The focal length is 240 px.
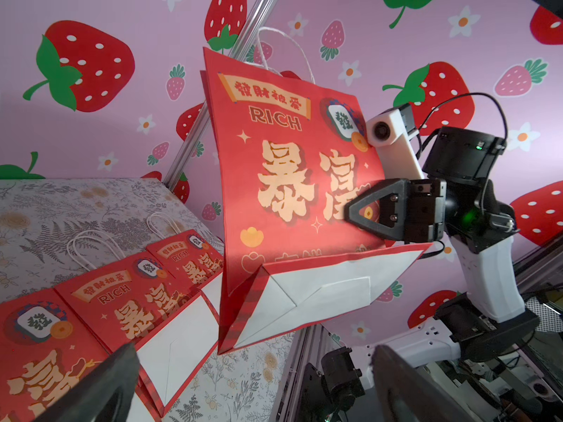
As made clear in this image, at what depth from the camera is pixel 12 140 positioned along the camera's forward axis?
1.337ft

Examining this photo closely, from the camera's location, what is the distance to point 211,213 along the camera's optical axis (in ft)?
2.855

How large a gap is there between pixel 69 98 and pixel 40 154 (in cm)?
12.8

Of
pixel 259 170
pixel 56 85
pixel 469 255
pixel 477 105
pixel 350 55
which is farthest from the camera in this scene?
pixel 350 55

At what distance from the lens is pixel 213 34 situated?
2.176 feet

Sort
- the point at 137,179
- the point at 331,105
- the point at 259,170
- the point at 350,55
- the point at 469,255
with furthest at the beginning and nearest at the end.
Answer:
1. the point at 137,179
2. the point at 350,55
3. the point at 469,255
4. the point at 331,105
5. the point at 259,170

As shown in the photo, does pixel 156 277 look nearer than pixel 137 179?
Yes

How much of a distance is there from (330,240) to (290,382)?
1.478 ft

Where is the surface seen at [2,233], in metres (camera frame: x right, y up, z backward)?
(-0.476, -0.035, -0.361)

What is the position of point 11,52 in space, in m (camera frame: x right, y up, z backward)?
(-0.435, 0.240, -0.351)

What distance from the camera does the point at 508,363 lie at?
65.7cm

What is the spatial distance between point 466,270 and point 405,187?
0.748 feet

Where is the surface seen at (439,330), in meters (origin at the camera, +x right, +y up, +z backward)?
(0.306, -0.220, -0.480)

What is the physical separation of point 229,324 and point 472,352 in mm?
499

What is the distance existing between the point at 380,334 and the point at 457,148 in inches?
24.47

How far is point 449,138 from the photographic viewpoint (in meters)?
0.326

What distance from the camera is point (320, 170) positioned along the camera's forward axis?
23.8cm

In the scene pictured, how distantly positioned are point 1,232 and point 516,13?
110.4 centimetres

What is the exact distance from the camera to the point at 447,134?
0.329 meters

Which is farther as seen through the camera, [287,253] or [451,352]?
[451,352]

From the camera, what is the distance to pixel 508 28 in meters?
0.588

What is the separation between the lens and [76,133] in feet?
1.659

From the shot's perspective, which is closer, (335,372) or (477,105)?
(335,372)
